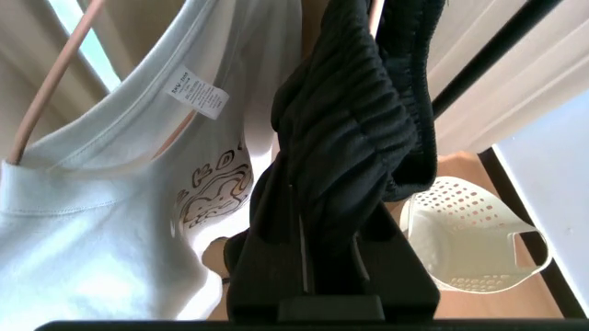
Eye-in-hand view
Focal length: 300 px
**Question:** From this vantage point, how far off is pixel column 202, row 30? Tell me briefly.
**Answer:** I'd say 21.2 cm.

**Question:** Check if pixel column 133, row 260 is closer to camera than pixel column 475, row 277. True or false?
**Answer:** True.

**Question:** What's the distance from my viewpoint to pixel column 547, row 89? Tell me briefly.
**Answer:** Looks like 96.6 cm.

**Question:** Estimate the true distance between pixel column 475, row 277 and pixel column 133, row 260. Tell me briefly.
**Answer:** It comes to 109.0 cm.

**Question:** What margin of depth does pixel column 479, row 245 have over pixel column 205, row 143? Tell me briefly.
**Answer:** Roughly 78.2 cm.

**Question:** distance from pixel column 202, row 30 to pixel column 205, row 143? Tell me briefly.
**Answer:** Straight line: 12.7 cm.

